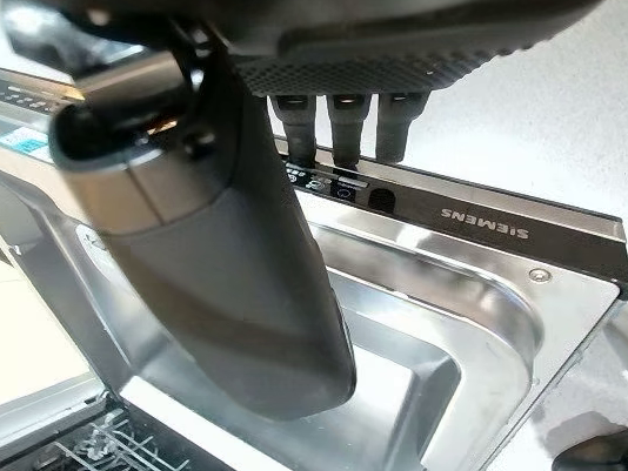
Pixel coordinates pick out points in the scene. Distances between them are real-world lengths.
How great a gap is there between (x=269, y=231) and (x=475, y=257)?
0.096m

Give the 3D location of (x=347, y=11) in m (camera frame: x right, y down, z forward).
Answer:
(0.005, -0.030, 0.048)

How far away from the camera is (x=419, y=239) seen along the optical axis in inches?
5.47

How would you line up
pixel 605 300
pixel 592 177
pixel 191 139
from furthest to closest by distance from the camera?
pixel 592 177, pixel 605 300, pixel 191 139

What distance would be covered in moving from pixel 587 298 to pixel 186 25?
0.142m

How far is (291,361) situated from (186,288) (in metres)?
0.031

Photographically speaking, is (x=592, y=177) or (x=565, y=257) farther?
(x=592, y=177)

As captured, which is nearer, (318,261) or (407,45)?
(407,45)

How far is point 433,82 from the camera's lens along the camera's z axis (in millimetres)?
69

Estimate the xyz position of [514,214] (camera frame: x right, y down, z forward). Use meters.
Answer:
(0.082, -0.009, 0.144)

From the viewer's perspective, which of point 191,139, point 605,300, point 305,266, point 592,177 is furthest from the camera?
point 592,177

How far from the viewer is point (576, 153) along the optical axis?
0.564 meters

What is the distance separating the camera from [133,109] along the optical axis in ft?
0.161

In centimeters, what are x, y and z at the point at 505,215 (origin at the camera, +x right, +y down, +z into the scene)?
(7.8, -0.8, 14.3)

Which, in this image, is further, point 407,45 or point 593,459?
point 593,459

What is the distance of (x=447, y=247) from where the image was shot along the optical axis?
13.5 centimetres

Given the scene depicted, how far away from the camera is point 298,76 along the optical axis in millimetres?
68

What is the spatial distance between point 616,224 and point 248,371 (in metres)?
0.156

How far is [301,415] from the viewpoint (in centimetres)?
9.6

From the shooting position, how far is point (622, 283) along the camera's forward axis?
0.117 meters

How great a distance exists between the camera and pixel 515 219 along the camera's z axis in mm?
141

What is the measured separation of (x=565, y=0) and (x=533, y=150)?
2.116 feet
